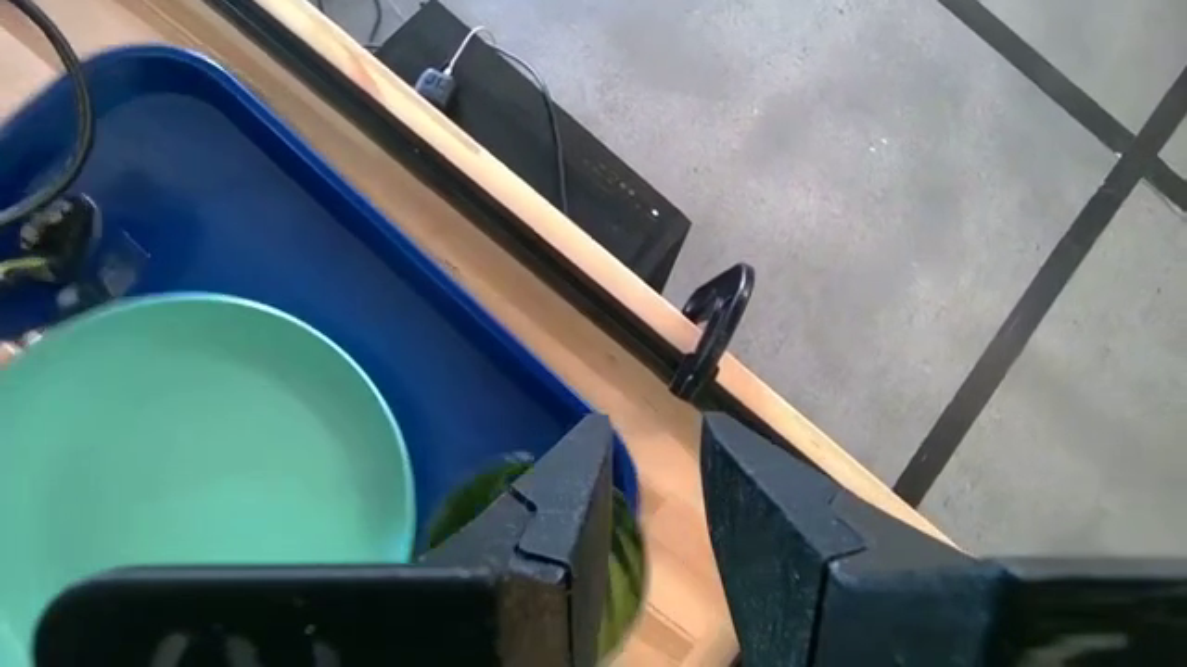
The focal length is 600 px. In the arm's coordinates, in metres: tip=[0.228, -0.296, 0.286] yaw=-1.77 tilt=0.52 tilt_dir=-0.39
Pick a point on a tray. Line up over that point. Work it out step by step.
Tray: at (236, 219)
Spot straight below the gripper: (574, 428)
Error right in the picture ≈ -0.220 m
Error up in the picture ≈ 0.133 m
Picture right, in the arm's axes = (cos(yaw), sin(yaw)) = (cos(-1.77), sin(-1.77)) = (-0.198, -0.980)
Picture up, in the arm's axes = (-sin(yaw), cos(yaw)) = (0.980, -0.198)
Move = error right · picture right + error up · picture up = -0.220 · (-0.198, -0.980) + 0.133 · (0.980, -0.198) = (0.174, 0.189) m
Goal = tip + move = (0.228, -0.296) + (0.174, 0.189) = (0.402, -0.107) m
Distance to move = √(0.174² + 0.189²) = 0.257 m
Lined up before the move (within 0.02 m)? 0.257 ≥ 0.02, so no
